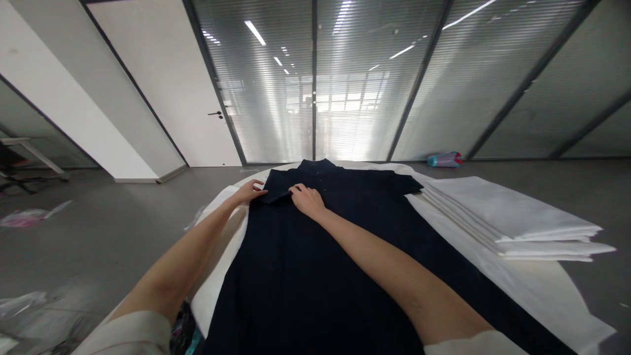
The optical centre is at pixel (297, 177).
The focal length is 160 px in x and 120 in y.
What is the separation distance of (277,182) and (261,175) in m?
0.136

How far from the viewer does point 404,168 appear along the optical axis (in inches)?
24.37

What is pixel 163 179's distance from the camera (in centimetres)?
230.1

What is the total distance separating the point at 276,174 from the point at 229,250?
0.355 metres

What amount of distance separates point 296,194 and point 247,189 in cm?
14.7

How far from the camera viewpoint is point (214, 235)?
0.342m

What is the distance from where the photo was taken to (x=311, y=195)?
1.421 feet

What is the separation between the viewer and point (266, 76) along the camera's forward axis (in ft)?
9.480

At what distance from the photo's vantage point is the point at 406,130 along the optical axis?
2.039 metres

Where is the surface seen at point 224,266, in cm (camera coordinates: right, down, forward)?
(-13.9, 22.5, 29.7)

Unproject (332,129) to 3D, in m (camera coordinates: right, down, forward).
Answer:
(0.913, -1.635, 4.038)

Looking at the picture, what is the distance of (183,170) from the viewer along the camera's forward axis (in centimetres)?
257.8

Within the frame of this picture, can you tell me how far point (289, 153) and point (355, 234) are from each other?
16.627ft

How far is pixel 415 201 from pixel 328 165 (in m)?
0.353

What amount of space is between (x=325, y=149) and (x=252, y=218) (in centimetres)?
393.2

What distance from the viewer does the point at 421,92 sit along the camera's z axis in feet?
6.580

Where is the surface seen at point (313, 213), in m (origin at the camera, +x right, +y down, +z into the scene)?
(0.040, 0.120, 0.394)

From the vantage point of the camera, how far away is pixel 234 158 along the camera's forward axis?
7.542ft
